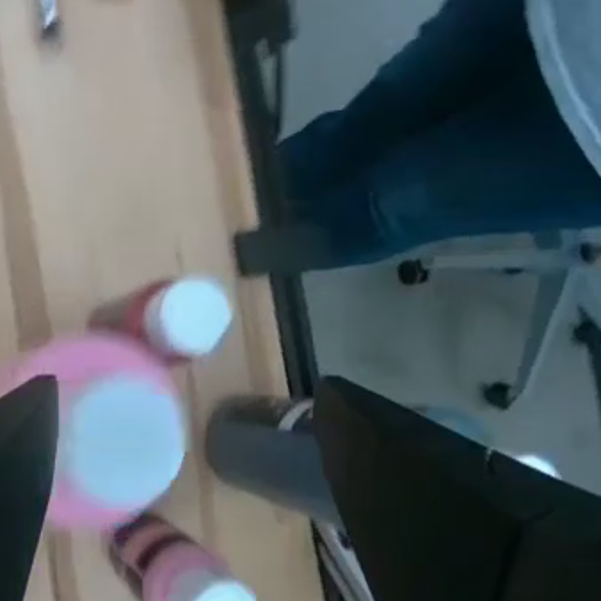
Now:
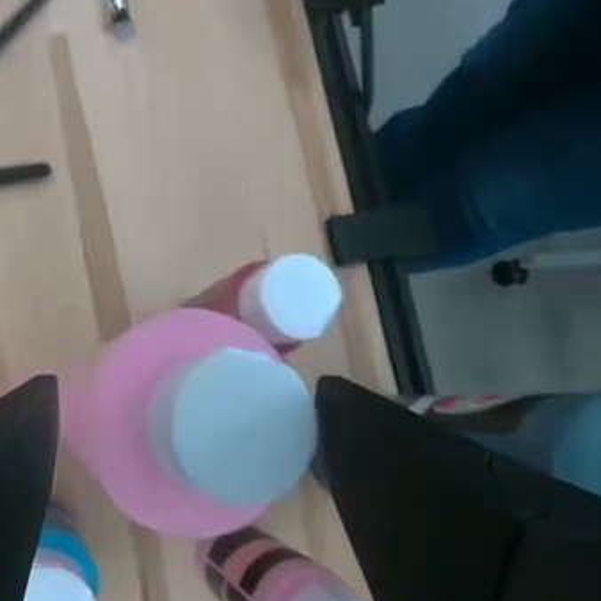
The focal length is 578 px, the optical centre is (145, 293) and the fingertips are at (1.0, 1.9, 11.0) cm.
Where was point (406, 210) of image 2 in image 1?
[304, 230]
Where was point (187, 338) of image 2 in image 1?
[91, 363]
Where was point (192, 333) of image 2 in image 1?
[96, 358]
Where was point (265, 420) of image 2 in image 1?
[147, 433]
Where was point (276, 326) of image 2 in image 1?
[172, 342]
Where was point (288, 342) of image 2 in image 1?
[183, 356]
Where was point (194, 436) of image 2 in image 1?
[90, 453]
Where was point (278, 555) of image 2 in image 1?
[167, 539]
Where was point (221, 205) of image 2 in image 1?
[138, 215]
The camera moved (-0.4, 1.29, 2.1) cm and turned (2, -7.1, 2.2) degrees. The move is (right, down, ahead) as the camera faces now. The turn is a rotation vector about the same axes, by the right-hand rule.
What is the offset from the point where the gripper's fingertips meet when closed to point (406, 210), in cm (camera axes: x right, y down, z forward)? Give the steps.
Match in image 1: (304, 230)
Lens distortion: small
Without the rotation = (304, 230) rotated by (-2, 7.1, -2.2) degrees = (381, 240)
Shift in y = 240 - 210 = 30 px
Pixels from centre = 240 - 293 = -53 px
Depth = (focal length * move down - pixels from centre * move ahead) / shift = (578 * 1.29 - (-53) * 2.1) / 30 = (745.62 - (-111.3)) / 30 = 856.92 / 30 = 28.6 cm
Right of the camera = (x - centre x) * depth / focal length = (406 - 145) * 28.6 / 578 = 12.9 cm
Down from the camera = (y - centre y) * depth / focal length = (210 - 293) * 28.6 / 578 = -4.1 cm
Offset = (right, down, depth) - fingertips = (12.9, -4.1, 28.6) - (1.0, 1.9, 11.0) = (11.9, -6.0, 17.6) cm
Would closing now pinch that exact spot? no
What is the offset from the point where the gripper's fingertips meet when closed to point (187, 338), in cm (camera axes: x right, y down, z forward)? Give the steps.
Match in image 1: (91, 363)
Lens distortion: small
Without the rotation = (91, 363) rotated by (-2, 7.1, -2.2) degrees = (166, 384)
Shift in y = 384 - 338 = 46 px
Pixels from centre = 384 - 293 = 91 px
Depth = (focal length * move down - pixels from centre * move ahead) / shift = (578 * 1.29 - 91 * 2.1) / 46 = (745.62 - 191.1) / 46 = 554.52 / 46 = 12.1 cm
Right of the camera = (x - centre x) * depth / focal length = (187 - 145) * 12.1 / 578 = 0.9 cm
Down from the camera = (y - centre y) * depth / focal length = (338 - 293) * 12.1 / 578 = 0.9 cm
Offset = (right, down, depth) - fingertips = (0.9, 0.9, 12.1) - (1.0, 1.9, 11.0) = (-0.1, -1.0, 1.1) cm
Would closing now pinch that exact spot? maybe
